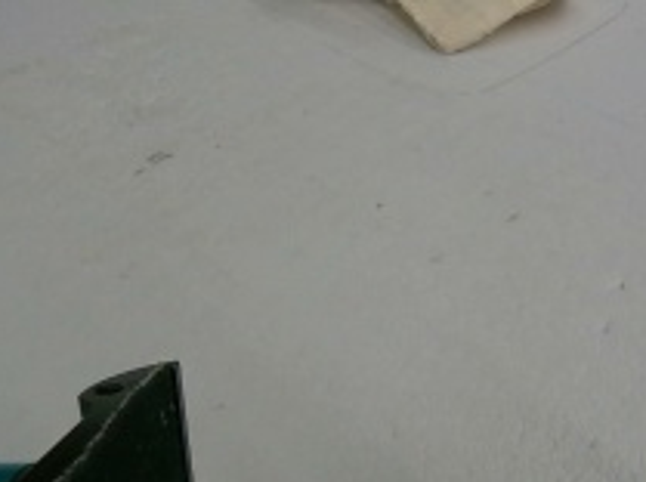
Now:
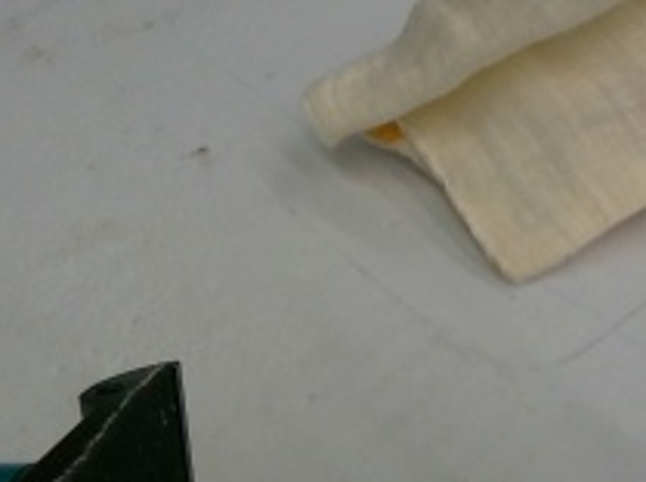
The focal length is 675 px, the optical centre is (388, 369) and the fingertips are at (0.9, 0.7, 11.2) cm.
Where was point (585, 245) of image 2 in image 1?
[498, 27]
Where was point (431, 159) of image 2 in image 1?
out of view
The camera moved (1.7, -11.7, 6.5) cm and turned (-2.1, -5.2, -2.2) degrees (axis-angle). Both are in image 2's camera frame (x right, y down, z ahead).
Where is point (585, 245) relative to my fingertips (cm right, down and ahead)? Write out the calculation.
In image 1: (498, 27)
Lens distortion: small
Corrected for the turn = (498, 27) rotated by (2.1, 5.2, 2.2) degrees = (579, -6)
Disparity in y = -6 - 245 = -251 px
Pixels from centre = -6 - 369 = -375 px
Depth = (focal length · move down - pixels from centre · move ahead) / disparity = (675 · (-11.7) - (-375) · 6.5) / (-251) = (-7897.5 - (-2437.5)) / (-251) = -5460 / (-251) = 21.8 cm
Right of the camera = (x - centre x) · depth / focal length = (585 - 388) · 21.8 / 675 = 6.4 cm
Down from the camera = (y - centre y) · depth / focal length = (245 - 369) · 21.8 / 675 = -4.0 cm
Offset = (right, down, depth) - fingertips = (6.4, -4.0, 21.8) - (0.9, 0.7, 11.2) = (5.5, -4.7, 10.6) cm
Is that point where the fingertips would close? no
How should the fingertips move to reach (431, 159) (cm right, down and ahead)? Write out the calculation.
In image 1: out of view, so can't triangulate
Depth by eye ≈ 22.9 cm
Right of the camera = (x - centre x) · depth / focal length = (431 - 388) · 22.9 / 675 = 1.5 cm
Down from the camera = (y - centre y) · depth / focal length = (159 - 369) · 22.9 / 675 = -7.1 cm
Offset = (right, down, depth) - fingertips = (1.5, -7.1, 22.9) - (0.9, 0.7, 11.2) = (0.6, -7.8, 11.7) cm
Is that point where the fingertips would close? no
